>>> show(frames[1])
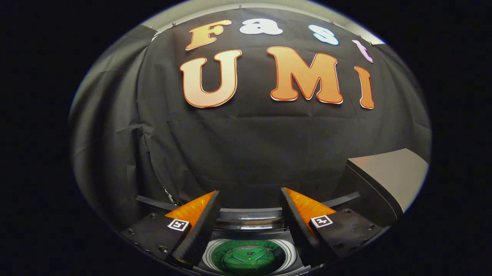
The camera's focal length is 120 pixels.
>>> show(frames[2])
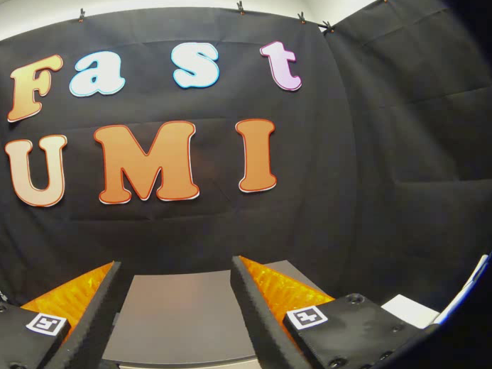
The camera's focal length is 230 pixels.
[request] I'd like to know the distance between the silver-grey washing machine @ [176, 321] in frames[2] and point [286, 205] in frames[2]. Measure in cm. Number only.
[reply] 67
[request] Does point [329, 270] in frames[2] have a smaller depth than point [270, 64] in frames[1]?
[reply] No.
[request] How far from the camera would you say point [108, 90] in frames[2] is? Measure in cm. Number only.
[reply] 66
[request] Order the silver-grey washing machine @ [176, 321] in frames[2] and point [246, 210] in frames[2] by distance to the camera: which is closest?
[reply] silver-grey washing machine @ [176, 321] in frames[2]
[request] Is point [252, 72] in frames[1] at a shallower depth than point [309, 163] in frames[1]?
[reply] Yes.
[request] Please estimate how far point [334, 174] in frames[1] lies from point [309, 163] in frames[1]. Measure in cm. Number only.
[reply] 21
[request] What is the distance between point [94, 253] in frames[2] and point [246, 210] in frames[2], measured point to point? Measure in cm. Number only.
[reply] 63
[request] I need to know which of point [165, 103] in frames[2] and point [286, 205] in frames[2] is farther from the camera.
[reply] point [286, 205] in frames[2]
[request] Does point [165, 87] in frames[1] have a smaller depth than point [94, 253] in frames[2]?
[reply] Yes.
